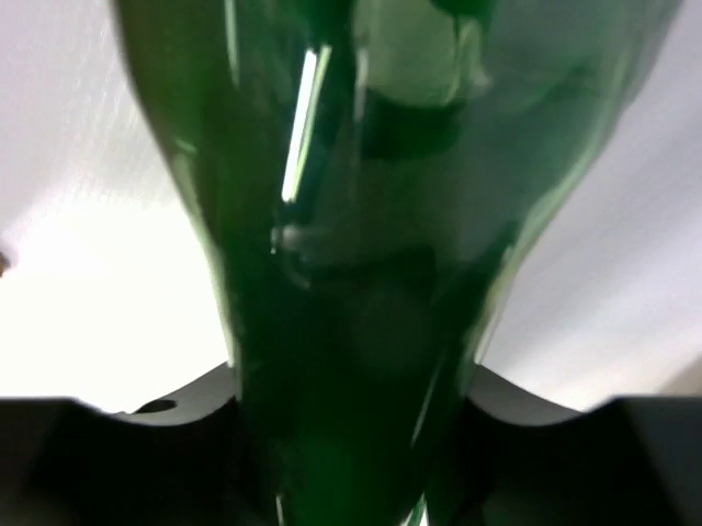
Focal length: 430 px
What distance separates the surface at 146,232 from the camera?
14.3cm

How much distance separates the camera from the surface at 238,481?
7.1cm

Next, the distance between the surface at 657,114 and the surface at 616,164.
1.5cm

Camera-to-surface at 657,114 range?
10.7cm

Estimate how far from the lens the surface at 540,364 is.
16.3cm

